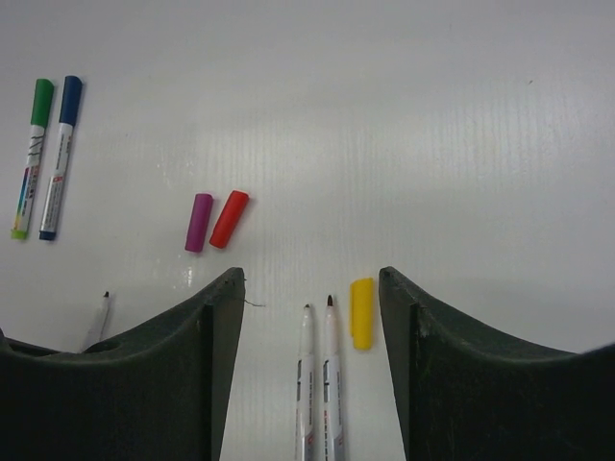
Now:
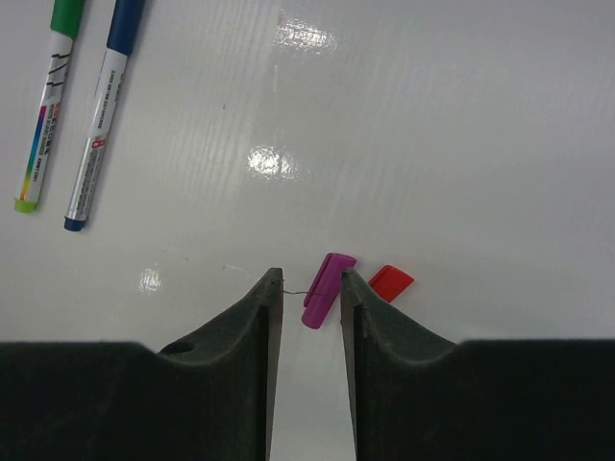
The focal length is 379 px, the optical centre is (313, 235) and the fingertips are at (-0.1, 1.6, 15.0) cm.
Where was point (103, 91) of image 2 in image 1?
[57, 147]
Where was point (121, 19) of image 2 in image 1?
[66, 105]
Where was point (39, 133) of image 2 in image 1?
[25, 185]
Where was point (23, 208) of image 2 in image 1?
[16, 235]
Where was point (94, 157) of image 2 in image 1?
[55, 188]
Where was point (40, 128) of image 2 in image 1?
[25, 181]
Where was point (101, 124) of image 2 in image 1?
[58, 166]
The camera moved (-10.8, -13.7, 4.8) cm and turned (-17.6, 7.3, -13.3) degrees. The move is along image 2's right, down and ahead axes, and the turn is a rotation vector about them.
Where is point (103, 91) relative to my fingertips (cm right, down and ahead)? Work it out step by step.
In image 1: (57, 147)
Lens distortion: small
Corrected for the turn = (57, 147) rotated by (17.6, -7.3, 13.3) degrees = (-23, -93)
Parallax in y = -93 - 91 = -184 px
Pixels from centre = -93 - 235 = -328 px
Depth = (focal length * move down - pixels from centre * move ahead) / parallax = (379 * (-13.7) - (-328) * 4.8) / (-184) = (-5192.3 - (-1574.4)) / (-184) = -3617.9 / (-184) = 19.7 cm
Right of the camera ≈ -11.1 cm
Down from the camera ≈ -7.6 cm
From the fingertips = (right, down, depth) - fingertips = (-11.1, -7.6, 19.7) - (-0.1, 1.6, 15.0) = (-11.0, -9.2, 4.7) cm
Would the fingertips close on that exact spot? no
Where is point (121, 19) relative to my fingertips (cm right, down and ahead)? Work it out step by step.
In image 1: (66, 105)
Lens distortion: small
Corrected for the turn = (66, 105) rotated by (17.6, -7.3, 13.3) degrees = (-10, -155)
Parallax in y = -155 - 19 = -174 px
Pixels from centre = -155 - 235 = -390 px
Depth = (focal length * move down - pixels from centre * move ahead) / parallax = (379 * (-13.7) - (-390) * 4.8) / (-174) = (-5192.3 - (-1872)) / (-174) = -3320.3 / (-174) = 19.1 cm
Right of the camera ≈ -9.9 cm
Down from the camera ≈ -11.1 cm
From the fingertips = (right, down, depth) - fingertips = (-9.9, -11.1, 19.1) - (-0.1, 1.6, 15.0) = (-9.8, -12.7, 4.1) cm
Would the fingertips close on that exact spot? no
